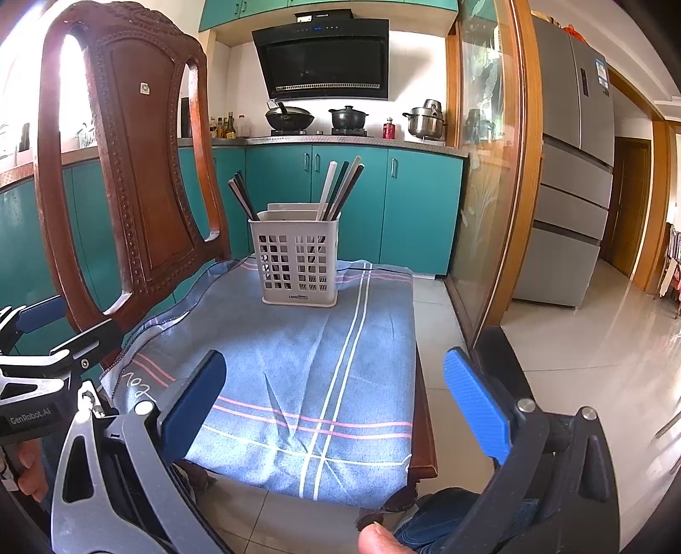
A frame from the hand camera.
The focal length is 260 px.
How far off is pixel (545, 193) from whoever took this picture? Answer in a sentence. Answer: The picture puts pixel (545, 193) at a depth of 1029 mm.
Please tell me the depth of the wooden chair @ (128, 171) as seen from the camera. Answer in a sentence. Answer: The camera sees the wooden chair @ (128, 171) at a depth of 266 mm.
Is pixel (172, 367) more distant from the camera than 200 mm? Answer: Yes
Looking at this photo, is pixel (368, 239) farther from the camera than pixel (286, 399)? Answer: Yes
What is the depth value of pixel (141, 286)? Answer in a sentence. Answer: From the viewpoint of this photo, pixel (141, 286) is 302 mm away.
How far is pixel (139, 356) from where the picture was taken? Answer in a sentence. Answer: From the look of it, pixel (139, 356) is 275 mm from the camera.
